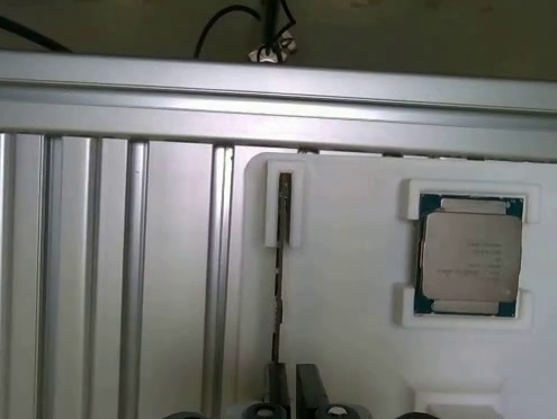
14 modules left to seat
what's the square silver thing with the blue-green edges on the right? It's a computer processor (CPU).
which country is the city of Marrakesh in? Marrakesh is in Morocco.
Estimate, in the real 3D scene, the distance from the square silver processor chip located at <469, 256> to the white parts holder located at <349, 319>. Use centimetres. 5.9 cm.
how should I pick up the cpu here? Hold it by its edges and keep off the contacts underneath.
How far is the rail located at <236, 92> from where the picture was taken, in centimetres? 20.5 cm.
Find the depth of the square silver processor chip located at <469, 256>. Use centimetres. 19.2 cm.
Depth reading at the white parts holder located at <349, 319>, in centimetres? 20.2 cm.
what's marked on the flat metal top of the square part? Faint lines of printed text
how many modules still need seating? There are 14 modules left to seat.
